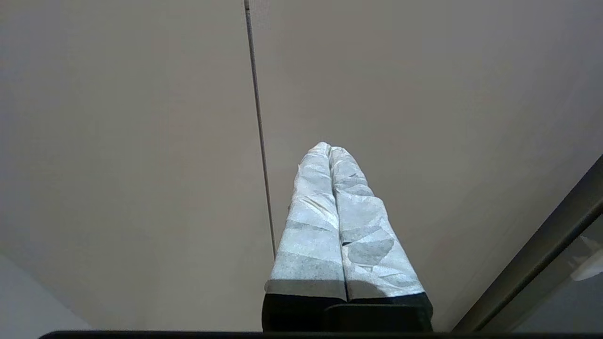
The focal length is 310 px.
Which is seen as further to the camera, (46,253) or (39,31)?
(46,253)

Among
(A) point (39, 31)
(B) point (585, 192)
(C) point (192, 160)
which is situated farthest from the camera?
(B) point (585, 192)

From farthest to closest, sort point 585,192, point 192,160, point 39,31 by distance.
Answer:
point 585,192 → point 192,160 → point 39,31

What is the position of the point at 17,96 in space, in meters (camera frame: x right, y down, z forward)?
(-0.339, -0.093, 0.365)

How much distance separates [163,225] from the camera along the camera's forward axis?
0.533 m

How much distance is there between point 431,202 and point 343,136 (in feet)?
0.805

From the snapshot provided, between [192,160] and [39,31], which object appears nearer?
[39,31]

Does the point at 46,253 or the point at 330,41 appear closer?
the point at 330,41

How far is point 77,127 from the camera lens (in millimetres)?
399

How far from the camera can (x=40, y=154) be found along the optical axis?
415mm

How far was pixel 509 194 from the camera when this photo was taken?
2.011 feet

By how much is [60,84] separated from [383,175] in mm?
473

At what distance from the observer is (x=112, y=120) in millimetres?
401

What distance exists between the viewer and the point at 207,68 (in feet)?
1.245

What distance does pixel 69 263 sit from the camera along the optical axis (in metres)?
0.556

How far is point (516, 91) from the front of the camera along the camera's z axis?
46.1 cm

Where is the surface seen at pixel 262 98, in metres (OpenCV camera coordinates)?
(-0.054, -0.102, 0.414)

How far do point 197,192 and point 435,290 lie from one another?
0.670 m

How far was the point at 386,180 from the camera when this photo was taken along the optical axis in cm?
54.1

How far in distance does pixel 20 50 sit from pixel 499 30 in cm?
56.9

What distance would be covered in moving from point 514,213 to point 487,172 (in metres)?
0.175

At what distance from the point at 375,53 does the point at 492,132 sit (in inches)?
10.10

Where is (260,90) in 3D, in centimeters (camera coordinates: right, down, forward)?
(-5.6, -11.1, 40.6)
